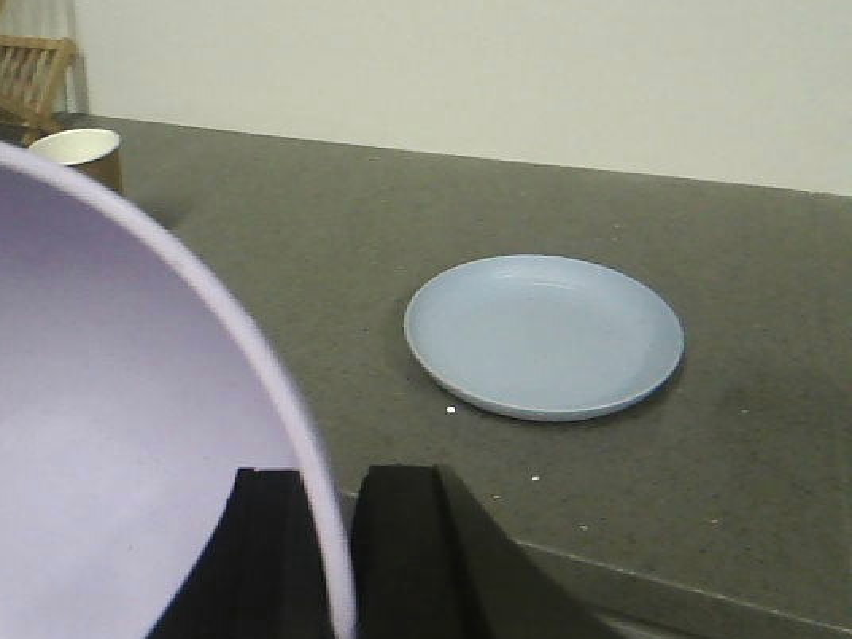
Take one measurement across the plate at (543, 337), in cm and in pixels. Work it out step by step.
Real span ~ 22.2 cm
Edges: (406, 337), (682, 337)
Apparent span = 682 - 406 = 276 px
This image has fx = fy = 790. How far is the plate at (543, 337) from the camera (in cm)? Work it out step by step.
Depth = focal length * real span / apparent span = 790 * 22.2 / 276 = 63.5 cm
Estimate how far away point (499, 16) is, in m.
0.952
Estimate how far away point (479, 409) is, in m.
0.618
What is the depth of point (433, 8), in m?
0.978
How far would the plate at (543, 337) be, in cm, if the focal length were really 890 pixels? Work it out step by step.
Depth = focal length * real span / apparent span = 890 * 22.2 / 276 = 71.6 cm
